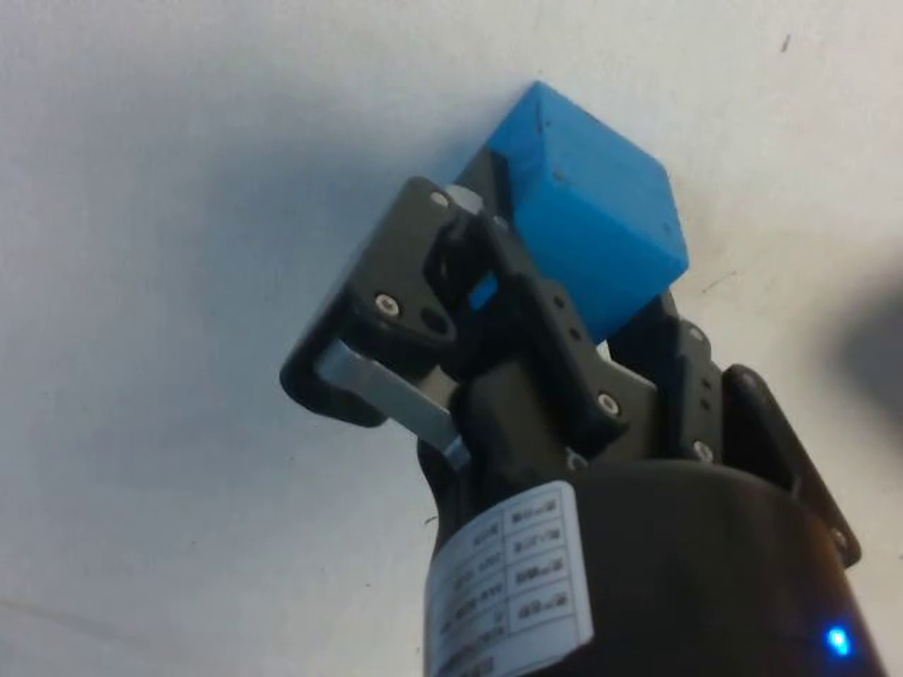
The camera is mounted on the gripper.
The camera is 23 cm above the table.
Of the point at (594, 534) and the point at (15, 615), the point at (15, 615) is lower.
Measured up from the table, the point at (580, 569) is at 17 cm.
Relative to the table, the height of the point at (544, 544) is 17 cm.
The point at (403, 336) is 13 cm above the table.
